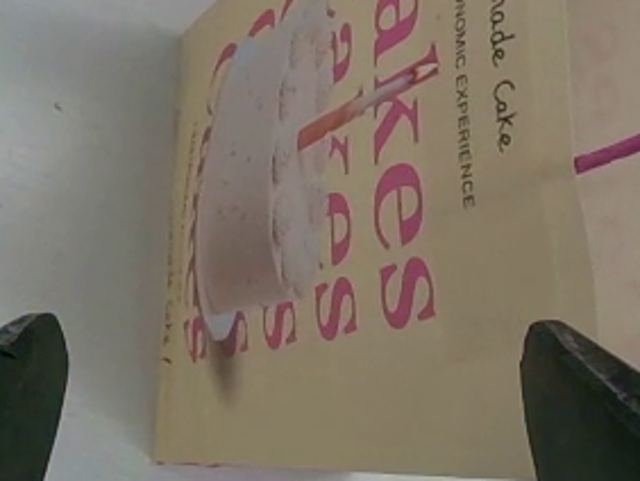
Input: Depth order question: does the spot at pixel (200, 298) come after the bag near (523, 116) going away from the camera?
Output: yep
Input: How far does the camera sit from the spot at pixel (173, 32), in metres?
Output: 0.444 metres or so.
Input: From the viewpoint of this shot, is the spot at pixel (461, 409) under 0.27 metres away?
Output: yep
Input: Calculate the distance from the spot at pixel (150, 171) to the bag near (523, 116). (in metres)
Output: About 0.253 metres.
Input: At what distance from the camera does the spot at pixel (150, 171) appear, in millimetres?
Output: Looks like 423 millimetres.
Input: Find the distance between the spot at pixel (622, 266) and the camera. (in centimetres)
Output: 31.0 centimetres from the camera.
